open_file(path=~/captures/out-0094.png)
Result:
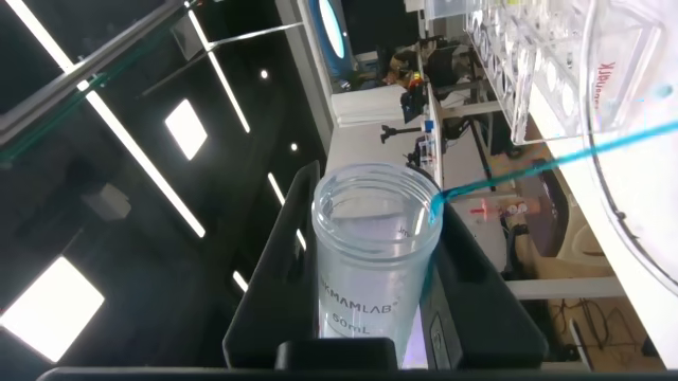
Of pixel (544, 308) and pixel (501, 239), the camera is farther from pixel (501, 239).
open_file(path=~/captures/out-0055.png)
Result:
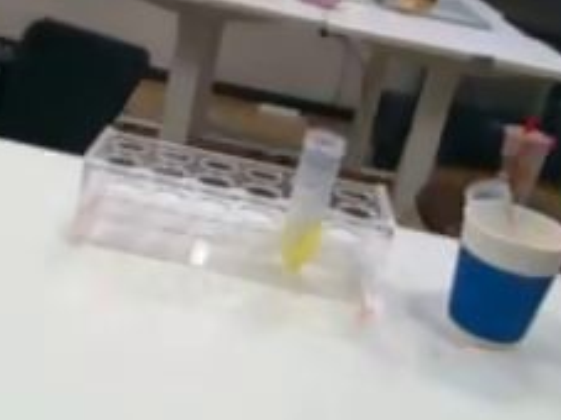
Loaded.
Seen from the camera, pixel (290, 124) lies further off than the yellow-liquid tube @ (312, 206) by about 2.75 m.
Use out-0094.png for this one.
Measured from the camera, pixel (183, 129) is 3.75 m away.
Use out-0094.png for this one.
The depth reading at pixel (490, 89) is 2.83 m.
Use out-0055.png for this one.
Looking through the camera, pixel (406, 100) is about 3.09 m away.
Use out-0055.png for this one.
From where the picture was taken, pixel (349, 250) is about 0.66 m away.
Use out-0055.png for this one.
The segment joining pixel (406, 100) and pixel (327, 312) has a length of 2.56 m.
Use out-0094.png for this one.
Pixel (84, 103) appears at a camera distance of 2.78 m.
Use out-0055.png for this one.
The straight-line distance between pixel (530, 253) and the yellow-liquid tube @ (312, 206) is 0.16 m.
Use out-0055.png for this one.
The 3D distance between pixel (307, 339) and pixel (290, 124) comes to 2.83 m.
